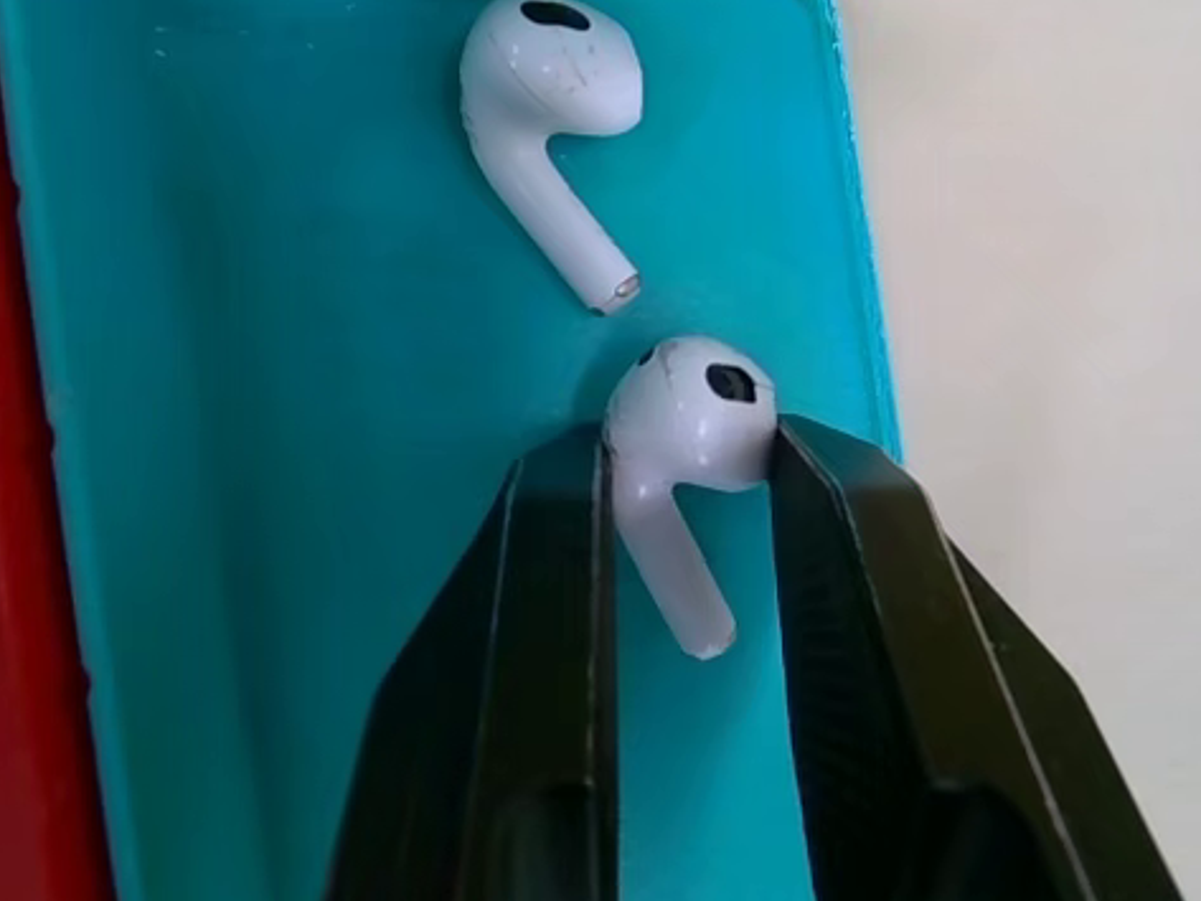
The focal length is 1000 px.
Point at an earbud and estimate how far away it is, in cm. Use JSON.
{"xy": [694, 407], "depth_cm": 9.2}
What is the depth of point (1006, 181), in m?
0.126
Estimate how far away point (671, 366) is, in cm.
9.6
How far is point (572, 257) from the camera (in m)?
0.106
